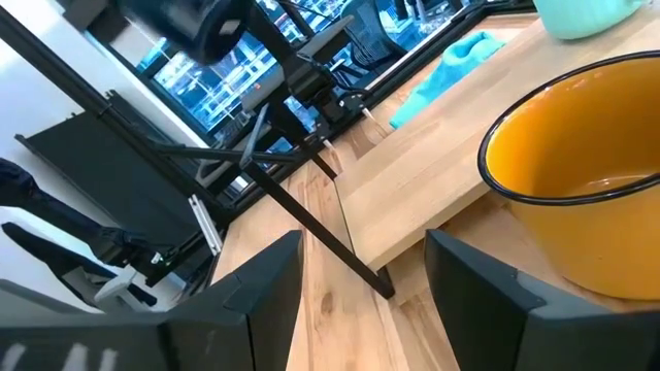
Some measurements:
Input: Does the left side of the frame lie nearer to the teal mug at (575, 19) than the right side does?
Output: no
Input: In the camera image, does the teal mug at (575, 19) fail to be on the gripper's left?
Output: yes
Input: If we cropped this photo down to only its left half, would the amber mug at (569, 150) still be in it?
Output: no
